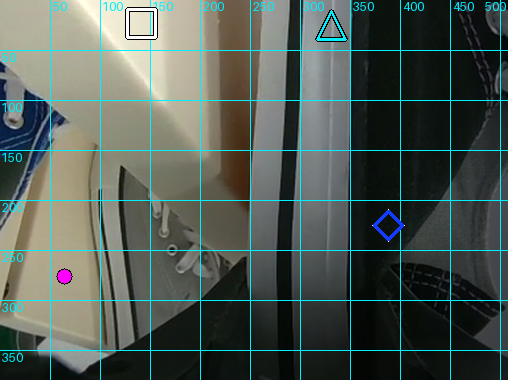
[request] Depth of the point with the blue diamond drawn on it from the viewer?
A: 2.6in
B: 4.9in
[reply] B: 4.9in
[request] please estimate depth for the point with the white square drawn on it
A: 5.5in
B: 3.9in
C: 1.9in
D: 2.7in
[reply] B: 3.9in
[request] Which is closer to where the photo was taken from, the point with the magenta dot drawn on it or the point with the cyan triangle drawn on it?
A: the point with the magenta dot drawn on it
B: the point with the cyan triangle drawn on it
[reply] B: the point with the cyan triangle drawn on it
